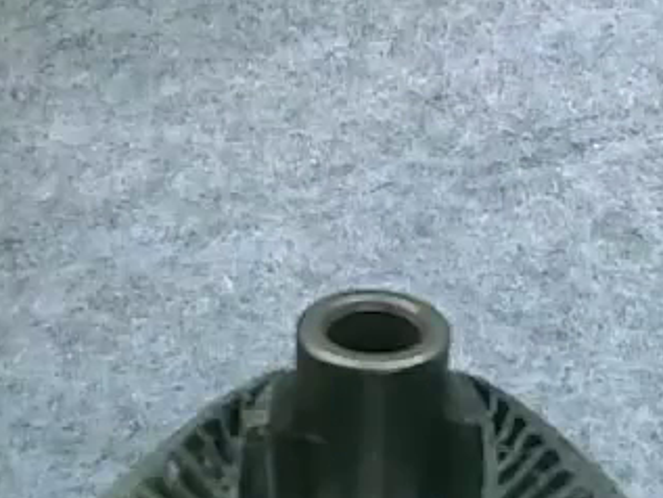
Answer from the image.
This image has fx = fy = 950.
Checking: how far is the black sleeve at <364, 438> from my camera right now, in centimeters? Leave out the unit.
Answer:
11.0
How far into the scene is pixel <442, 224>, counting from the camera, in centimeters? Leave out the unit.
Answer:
20.9
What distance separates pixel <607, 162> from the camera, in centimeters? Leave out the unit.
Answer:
20.9
